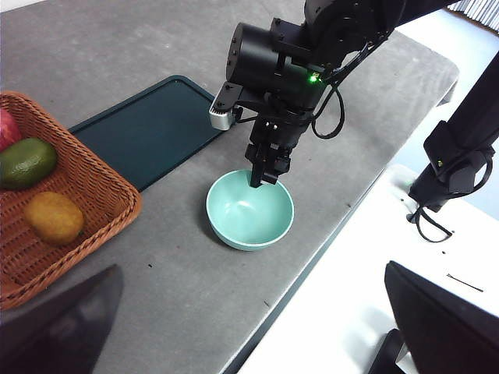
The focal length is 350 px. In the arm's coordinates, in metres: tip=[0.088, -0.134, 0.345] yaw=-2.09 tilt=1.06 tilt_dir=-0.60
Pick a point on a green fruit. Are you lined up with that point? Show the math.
Green fruit: pixel (26, 163)
Spot straight below the gripper: below the picture
Offset right in the picture ≈ -0.262 m
Offset up in the picture ≈ 0.260 m
Picture right, in the arm's axes = (cos(yaw), sin(yaw)) = (cos(-2.09), sin(-2.09)) = (-0.496, -0.868)
Picture up, in the arm's axes = (-sin(yaw), cos(yaw)) = (0.868, -0.496)
Move = offset right × picture right + offset up × picture up = -0.262 × (-0.496, -0.868) + 0.260 × (0.868, -0.496) = (0.356, 0.098) m
Goal = tip + move = (0.088, -0.134) + (0.356, 0.098) = (0.444, -0.036) m
Length of the move = √(0.356² + 0.098²) = 0.369 m
Lined up (within 0.02 m)? 0.369 ≥ 0.02, so no
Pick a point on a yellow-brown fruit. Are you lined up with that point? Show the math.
Yellow-brown fruit: pixel (54, 217)
Spot straight below the gripper: below the picture
Offset right in the picture ≈ -0.204 m
Offset up in the picture ≈ 0.186 m
Picture right, in the arm's axes = (cos(yaw), sin(yaw)) = (cos(-2.09), sin(-2.09)) = (-0.496, -0.868)
Picture up, in the arm's axes = (-sin(yaw), cos(yaw)) = (0.868, -0.496)
Move = offset right × picture right + offset up × picture up = -0.204 × (-0.496, -0.868) + 0.186 × (0.868, -0.496) = (0.263, 0.085) m
Goal = tip + move = (0.088, -0.134) + (0.263, 0.085) = (0.351, -0.049) m
Length of the move = √(0.263² + 0.085²) = 0.276 m
Lined up (within 0.02 m)? 0.276 ≥ 0.02, so no
